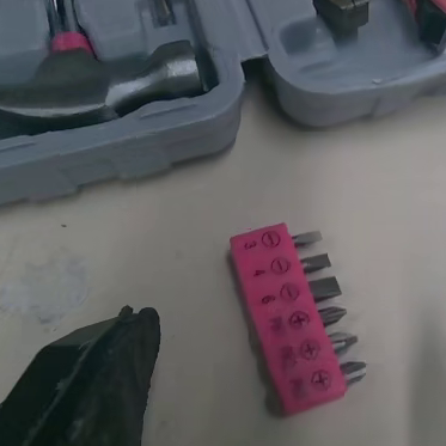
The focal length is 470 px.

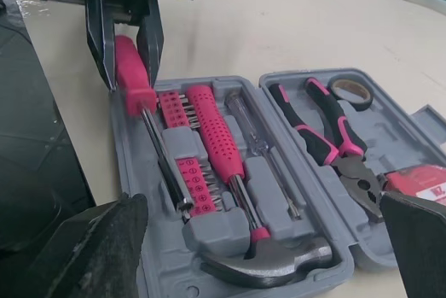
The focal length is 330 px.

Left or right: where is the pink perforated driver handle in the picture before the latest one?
right
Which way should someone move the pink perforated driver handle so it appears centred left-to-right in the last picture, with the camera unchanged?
right
